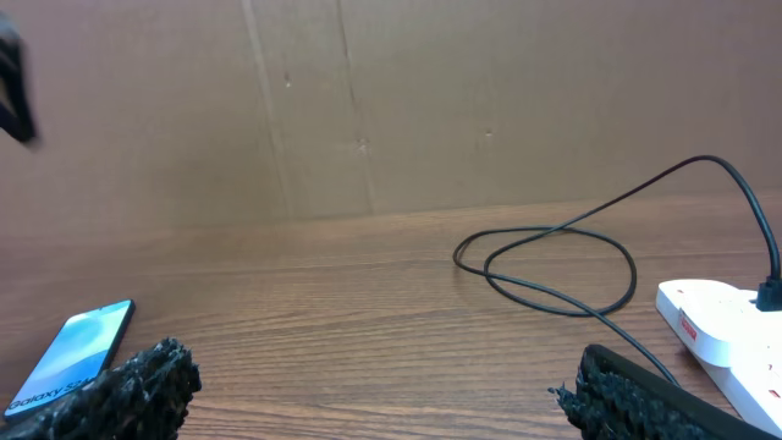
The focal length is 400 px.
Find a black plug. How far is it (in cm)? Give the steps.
Position in the image: (770, 291)
Edges: (769, 278), (769, 311)
Span in the image = 311 - 278 = 33 px
True span: about 2.2 cm
Depth = focal length * true span / span in the image = 400 * 2.2 / 33 = 26.7 cm
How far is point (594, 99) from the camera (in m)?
0.533
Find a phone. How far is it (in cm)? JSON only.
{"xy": [86, 344], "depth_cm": 42.4}
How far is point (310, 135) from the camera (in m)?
0.619
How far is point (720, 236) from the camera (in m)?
0.442
